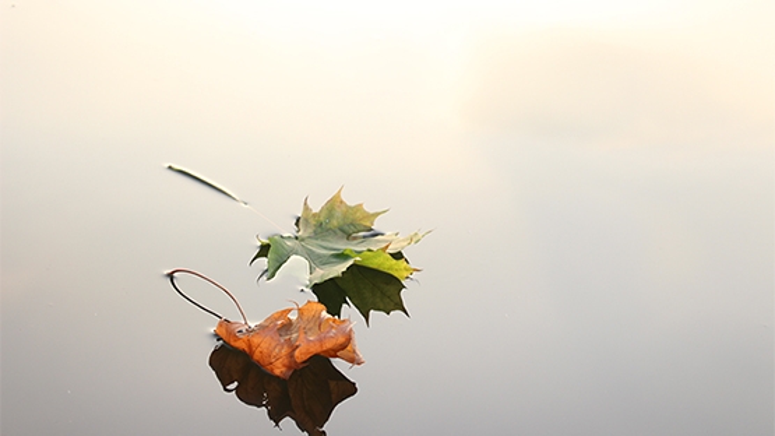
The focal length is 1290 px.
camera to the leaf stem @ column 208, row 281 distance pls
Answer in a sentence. The leaf stem @ column 208, row 281 lies at roughly 86.5 centimetres from the camera.
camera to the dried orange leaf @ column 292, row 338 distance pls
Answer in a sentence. The dried orange leaf @ column 292, row 338 lies at roughly 78.2 centimetres from the camera.
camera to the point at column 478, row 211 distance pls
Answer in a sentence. The point at column 478, row 211 lies at roughly 98.8 centimetres from the camera.
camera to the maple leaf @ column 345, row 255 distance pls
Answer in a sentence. The maple leaf @ column 345, row 255 lies at roughly 87.3 centimetres from the camera.
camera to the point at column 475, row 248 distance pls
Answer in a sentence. The point at column 475, row 248 lies at roughly 94.0 centimetres from the camera.
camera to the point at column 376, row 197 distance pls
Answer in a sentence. The point at column 376, row 197 lies at roughly 100.1 centimetres from the camera.
